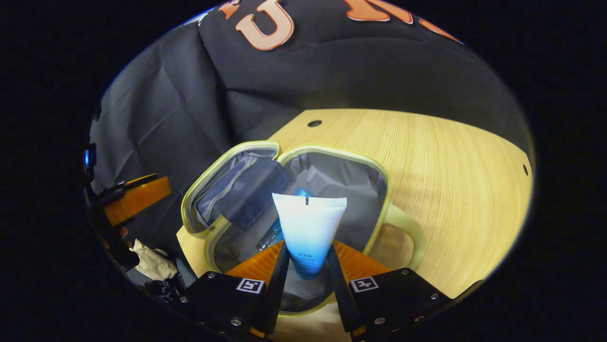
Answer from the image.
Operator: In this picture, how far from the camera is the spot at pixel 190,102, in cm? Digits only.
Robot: 46.0
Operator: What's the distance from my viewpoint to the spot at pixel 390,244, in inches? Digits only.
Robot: 8.5
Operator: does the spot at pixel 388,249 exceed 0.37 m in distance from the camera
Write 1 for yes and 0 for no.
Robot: 0
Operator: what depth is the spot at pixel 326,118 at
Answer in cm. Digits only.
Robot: 51.1
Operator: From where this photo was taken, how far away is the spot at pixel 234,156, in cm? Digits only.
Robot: 38.9
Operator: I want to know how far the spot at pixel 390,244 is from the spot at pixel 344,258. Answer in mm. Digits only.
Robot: 164
